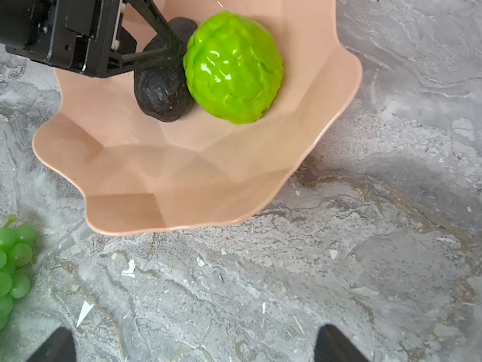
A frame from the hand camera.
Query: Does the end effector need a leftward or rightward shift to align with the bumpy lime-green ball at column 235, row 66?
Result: Right
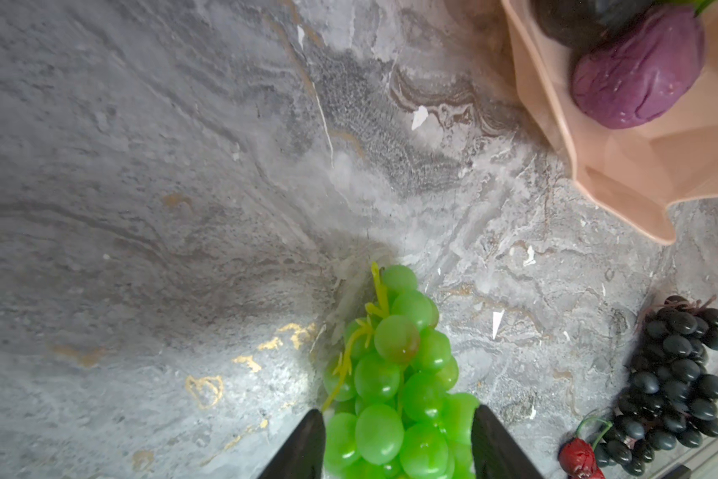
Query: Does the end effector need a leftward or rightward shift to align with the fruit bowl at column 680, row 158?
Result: Right
